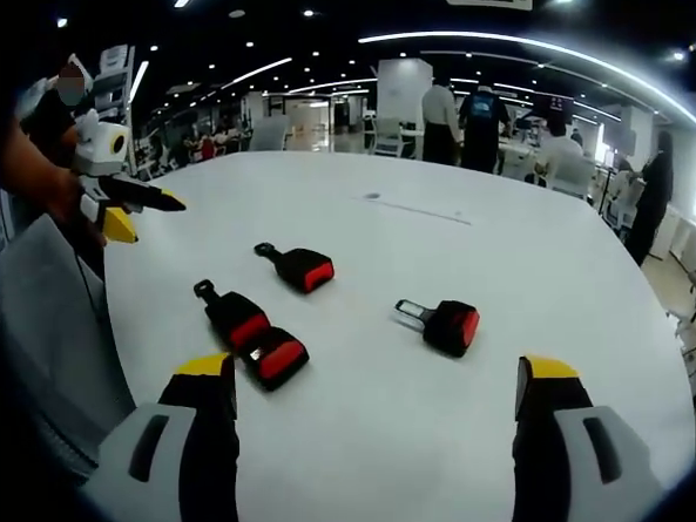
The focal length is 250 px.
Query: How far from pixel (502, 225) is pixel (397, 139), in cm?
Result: 314.7 cm.
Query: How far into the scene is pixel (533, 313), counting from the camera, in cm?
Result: 25.1 cm.
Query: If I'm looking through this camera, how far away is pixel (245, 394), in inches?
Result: 7.5 in.
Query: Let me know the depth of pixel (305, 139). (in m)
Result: 5.769 m.
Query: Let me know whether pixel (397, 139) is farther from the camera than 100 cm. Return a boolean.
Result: True
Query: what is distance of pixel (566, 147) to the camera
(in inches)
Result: 58.4 in.
